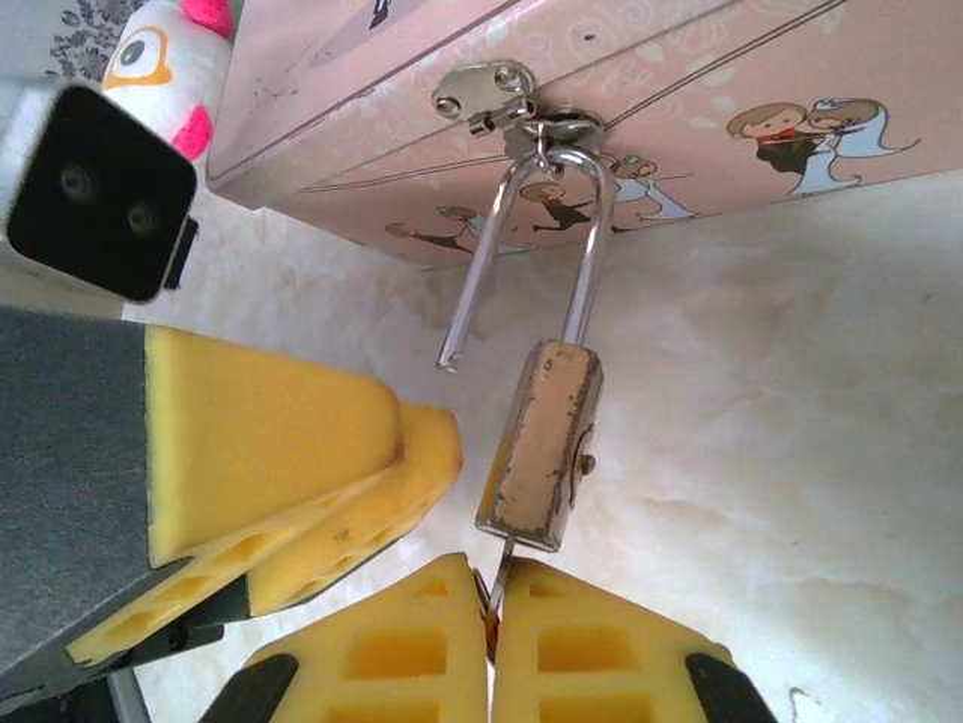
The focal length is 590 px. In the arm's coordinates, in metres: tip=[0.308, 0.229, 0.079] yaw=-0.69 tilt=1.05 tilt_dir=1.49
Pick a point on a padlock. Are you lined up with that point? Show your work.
Padlock: at (543, 458)
Going straight down, the gripper lands at: (689, 585)
Offset right in the image ≈ 0.019 m, after correcting for the viewing angle (in raw pixels, the point is left of the landing spot)
Offset up in the image ≈ 0.017 m
Image right, in the arm's axes = (cos(yaw), sin(yaw)) = (cos(-0.69), sin(-0.69)) = (0.771, -0.637)
Image up, in the arm's axes = (-sin(yaw), cos(yaw)) = (0.637, 0.771)
Move = offset right × image right + offset up × image up = 0.019 × (0.771, -0.637) + 0.017 × (0.637, 0.771) = (0.025, 0.001) m
Target = tip + move = (0.308, 0.229) + (0.025, 0.001) = (0.333, 0.230) m
Distance to move = √(0.025² + 0.001²) = 0.025 m
Lined up (within 0.02 m)? 0.025 ≥ 0.02, so no
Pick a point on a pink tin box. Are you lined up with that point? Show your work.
Pink tin box: at (738, 104)
Going straight down, the gripper lands at: (689, 585)
Offset right in the image ≈ 0.043 m
Offset up in the image ≈ 0.083 m
Image right, in the arm's axes = (cos(yaw), sin(yaw)) = (cos(-0.69), sin(-0.69)) = (0.771, -0.637)
Image up, in the arm's axes = (-sin(yaw), cos(yaw)) = (0.637, 0.771)
Move = offset right × image right + offset up × image up = 0.043 × (0.771, -0.637) + 0.083 × (0.637, 0.771) = (0.086, 0.037) m
Target = tip + move = (0.308, 0.229) + (0.086, 0.037) = (0.394, 0.266) m
Distance to move = √(0.086² + 0.037²) = 0.094 m
Lined up (within 0.02 m)? 0.094 ≥ 0.02, so no
